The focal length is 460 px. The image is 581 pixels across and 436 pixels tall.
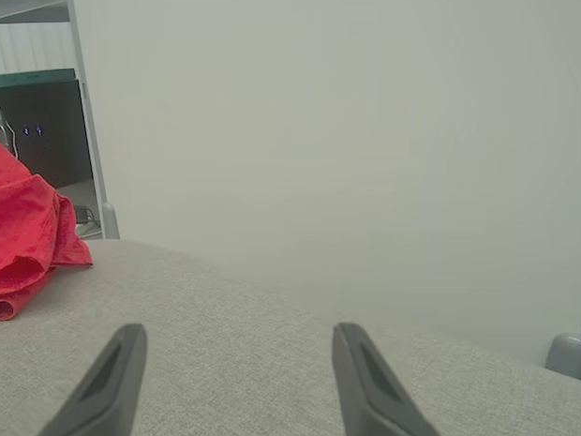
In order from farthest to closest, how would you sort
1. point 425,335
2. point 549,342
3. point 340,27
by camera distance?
point 340,27
point 549,342
point 425,335

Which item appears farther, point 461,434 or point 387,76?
point 387,76

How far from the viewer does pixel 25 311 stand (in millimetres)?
350

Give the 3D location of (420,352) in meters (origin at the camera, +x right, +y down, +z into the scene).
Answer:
(0.091, 0.095, 0.328)

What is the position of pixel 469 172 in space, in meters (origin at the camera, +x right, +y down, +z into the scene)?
(0.215, -0.052, 0.610)

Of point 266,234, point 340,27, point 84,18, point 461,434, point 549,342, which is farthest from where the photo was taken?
point 84,18

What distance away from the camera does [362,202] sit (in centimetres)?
70.3

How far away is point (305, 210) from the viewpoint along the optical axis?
76.6 cm

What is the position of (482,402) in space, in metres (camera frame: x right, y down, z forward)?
(0.112, 0.108, 0.272)

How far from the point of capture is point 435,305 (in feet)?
2.222

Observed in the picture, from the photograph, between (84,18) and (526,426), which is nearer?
(526,426)

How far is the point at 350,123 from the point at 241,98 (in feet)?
0.653

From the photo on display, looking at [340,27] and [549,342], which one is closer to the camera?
[549,342]

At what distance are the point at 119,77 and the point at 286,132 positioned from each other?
1.348 feet

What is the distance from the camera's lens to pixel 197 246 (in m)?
0.943

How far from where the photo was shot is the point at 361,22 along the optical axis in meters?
0.643

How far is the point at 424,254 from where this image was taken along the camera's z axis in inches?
26.31

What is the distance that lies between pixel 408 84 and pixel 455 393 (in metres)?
0.440

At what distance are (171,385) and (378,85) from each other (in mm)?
504

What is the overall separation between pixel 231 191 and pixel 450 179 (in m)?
0.381

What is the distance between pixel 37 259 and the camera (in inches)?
13.23

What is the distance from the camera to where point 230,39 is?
76.5 centimetres

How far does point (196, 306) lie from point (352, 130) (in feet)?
1.311
